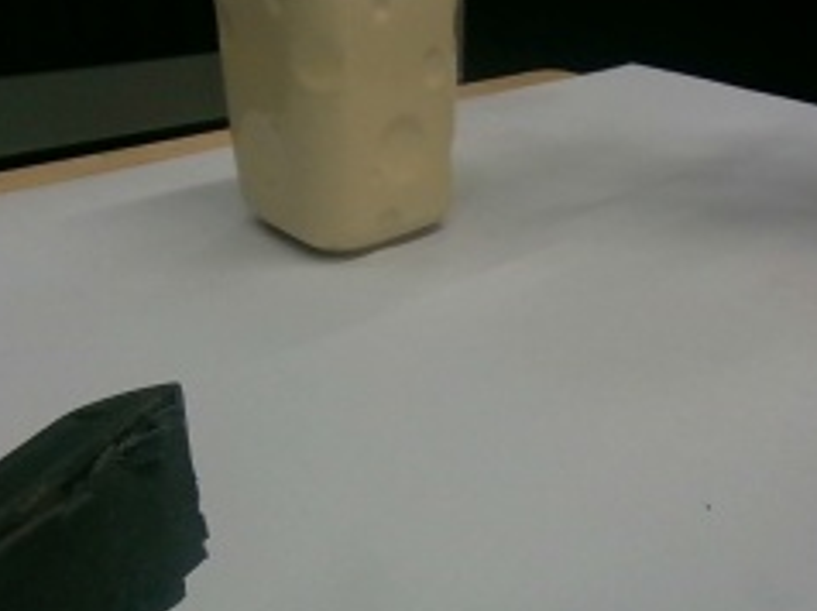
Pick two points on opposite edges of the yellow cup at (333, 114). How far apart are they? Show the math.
Actual size ≈ 10.0 cm
Edge pixels: (228, 114), (454, 114)
Size in pixels = 454 - 228 = 226 px
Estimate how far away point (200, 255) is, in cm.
33.9
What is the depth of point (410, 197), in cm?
34.3
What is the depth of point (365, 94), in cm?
30.2
